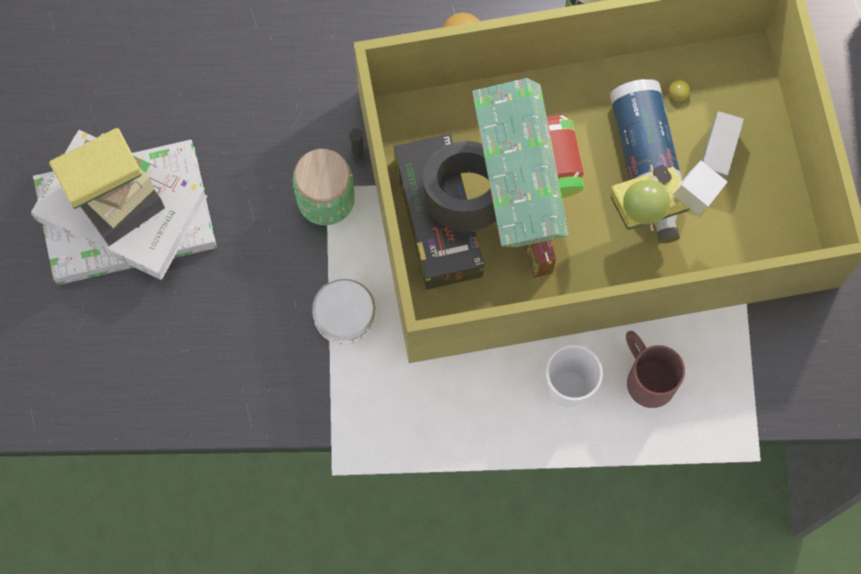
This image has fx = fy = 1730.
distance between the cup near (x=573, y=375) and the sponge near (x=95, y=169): 0.69 m.
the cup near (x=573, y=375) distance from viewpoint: 2.32 m.
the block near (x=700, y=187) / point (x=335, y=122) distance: 0.53 m.
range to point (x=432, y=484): 3.19 m.
